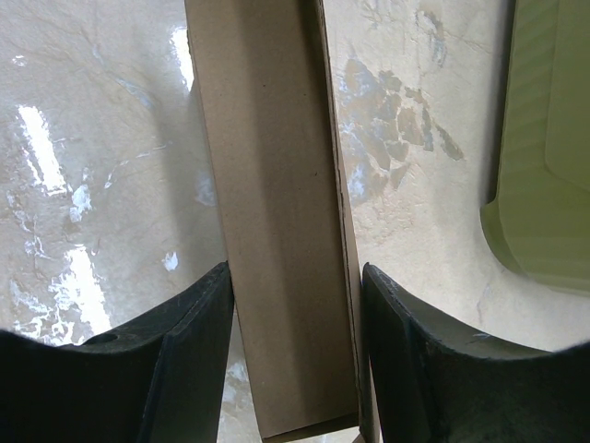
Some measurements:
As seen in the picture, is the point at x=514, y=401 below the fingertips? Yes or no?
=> Yes.
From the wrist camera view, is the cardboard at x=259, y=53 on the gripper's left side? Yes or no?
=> Yes
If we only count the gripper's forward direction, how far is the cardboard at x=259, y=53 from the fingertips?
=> 5.1 cm forward.
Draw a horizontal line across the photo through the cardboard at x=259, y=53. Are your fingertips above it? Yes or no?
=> No.
